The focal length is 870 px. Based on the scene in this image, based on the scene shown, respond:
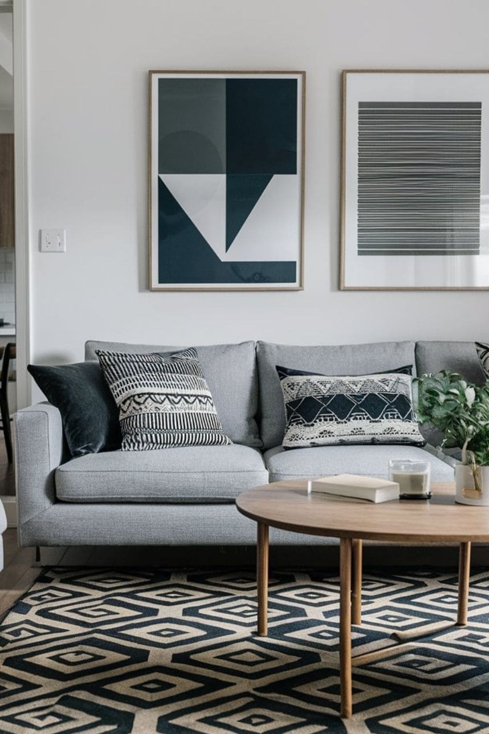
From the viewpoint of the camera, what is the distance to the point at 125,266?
3.99m

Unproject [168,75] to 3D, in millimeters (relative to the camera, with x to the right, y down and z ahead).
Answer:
(-347, -1331, 3945)

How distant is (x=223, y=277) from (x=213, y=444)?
0.94m

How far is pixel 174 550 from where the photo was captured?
11.7 feet

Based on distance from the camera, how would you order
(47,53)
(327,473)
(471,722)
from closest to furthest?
1. (471,722)
2. (327,473)
3. (47,53)

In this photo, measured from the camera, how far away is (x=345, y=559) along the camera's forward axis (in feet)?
6.62

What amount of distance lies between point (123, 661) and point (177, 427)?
1145mm

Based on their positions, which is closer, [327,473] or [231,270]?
[327,473]

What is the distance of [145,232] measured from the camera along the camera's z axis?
399 centimetres

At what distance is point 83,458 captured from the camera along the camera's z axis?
3.13 meters

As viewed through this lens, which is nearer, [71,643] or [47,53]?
[71,643]

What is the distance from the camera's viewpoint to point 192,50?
397 cm

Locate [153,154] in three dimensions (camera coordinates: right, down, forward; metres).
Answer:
(-0.42, -0.97, 3.96)

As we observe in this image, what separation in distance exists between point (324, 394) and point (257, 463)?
0.51 m

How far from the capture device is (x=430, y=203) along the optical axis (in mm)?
4005

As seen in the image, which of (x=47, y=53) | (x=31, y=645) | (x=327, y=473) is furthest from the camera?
(x=47, y=53)

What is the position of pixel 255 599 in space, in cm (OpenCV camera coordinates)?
(4, 77, 288)

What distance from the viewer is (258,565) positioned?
249cm

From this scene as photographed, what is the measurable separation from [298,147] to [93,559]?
2.04 metres

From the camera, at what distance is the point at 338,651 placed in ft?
7.90

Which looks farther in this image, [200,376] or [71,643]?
[200,376]

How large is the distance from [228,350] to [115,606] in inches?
52.4

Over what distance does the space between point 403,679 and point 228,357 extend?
1.80 m
